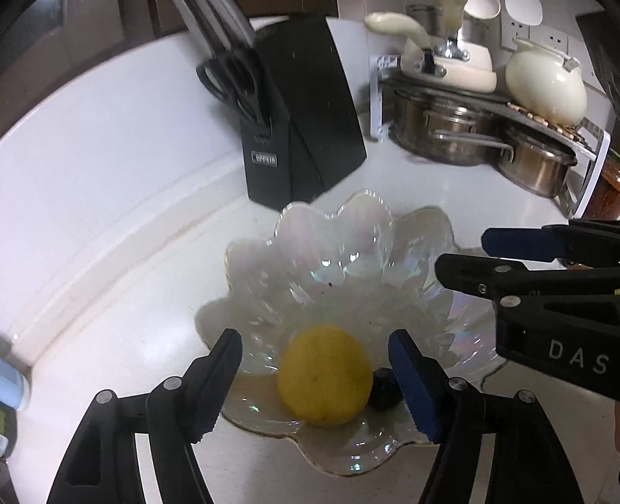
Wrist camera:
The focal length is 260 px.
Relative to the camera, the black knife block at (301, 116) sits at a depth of 23.7 cm.
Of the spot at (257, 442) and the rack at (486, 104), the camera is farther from the rack at (486, 104).
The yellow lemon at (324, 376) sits 11.7 cm from the camera.
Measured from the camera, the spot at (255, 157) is 28.4 cm away.
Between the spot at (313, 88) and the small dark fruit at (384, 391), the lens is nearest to the small dark fruit at (384, 391).
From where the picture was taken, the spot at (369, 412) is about 12.7 cm away.
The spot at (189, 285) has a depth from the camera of 24.7 cm.
